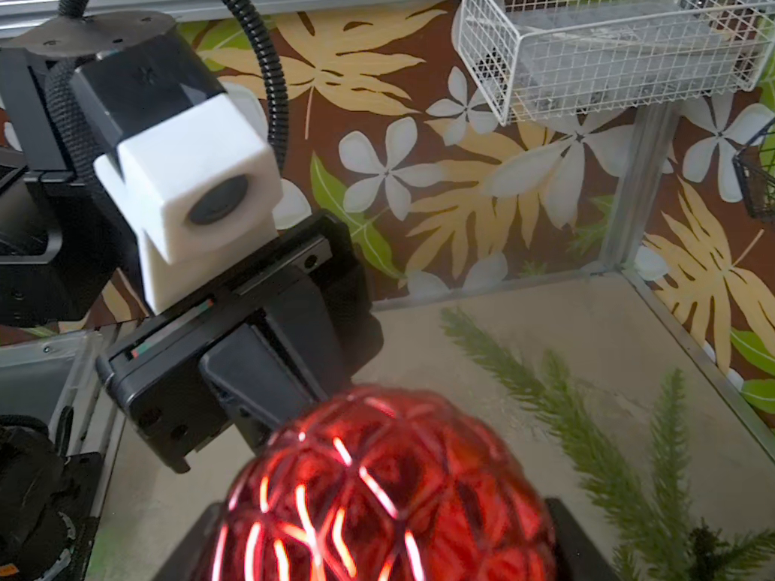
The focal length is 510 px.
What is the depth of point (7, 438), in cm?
43.4
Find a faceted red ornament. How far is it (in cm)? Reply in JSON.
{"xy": [383, 560], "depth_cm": 6.2}
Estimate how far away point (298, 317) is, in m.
0.17
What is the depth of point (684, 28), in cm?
46.3
